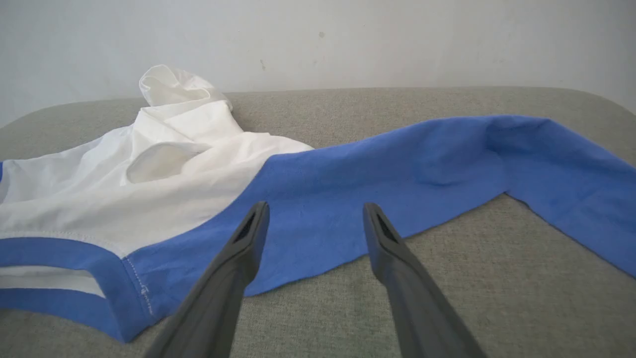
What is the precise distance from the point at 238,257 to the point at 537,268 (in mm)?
184

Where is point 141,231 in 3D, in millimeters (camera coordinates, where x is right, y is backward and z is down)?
(-120, -168, 38)

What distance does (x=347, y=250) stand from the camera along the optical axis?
168mm

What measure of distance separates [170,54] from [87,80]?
10.50 inches

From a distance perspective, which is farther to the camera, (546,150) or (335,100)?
(335,100)

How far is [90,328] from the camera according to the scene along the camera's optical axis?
15.4 centimetres

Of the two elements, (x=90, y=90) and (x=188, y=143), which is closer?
(x=188, y=143)

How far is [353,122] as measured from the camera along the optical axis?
0.936 feet

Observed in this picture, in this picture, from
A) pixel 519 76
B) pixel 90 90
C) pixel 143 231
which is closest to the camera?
pixel 143 231

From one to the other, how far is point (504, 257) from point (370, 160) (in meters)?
0.11

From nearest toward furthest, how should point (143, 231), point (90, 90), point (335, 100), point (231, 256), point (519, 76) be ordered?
point (231, 256) < point (143, 231) < point (335, 100) < point (519, 76) < point (90, 90)

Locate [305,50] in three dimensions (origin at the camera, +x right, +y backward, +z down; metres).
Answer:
(-0.017, -0.450, -0.233)

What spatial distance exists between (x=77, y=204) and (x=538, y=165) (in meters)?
0.34

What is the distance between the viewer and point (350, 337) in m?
0.14

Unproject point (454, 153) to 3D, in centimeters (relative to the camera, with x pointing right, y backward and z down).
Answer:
(10.9, -19.1, -1.8)

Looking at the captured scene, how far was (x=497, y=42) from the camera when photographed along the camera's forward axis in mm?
386

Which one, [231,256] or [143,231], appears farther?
[143,231]

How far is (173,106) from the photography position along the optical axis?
0.27 m

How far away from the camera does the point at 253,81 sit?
1.681ft

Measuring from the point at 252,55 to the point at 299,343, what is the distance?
0.48 m

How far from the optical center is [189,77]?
30.0cm

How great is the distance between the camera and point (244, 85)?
522 millimetres

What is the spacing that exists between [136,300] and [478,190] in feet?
0.82
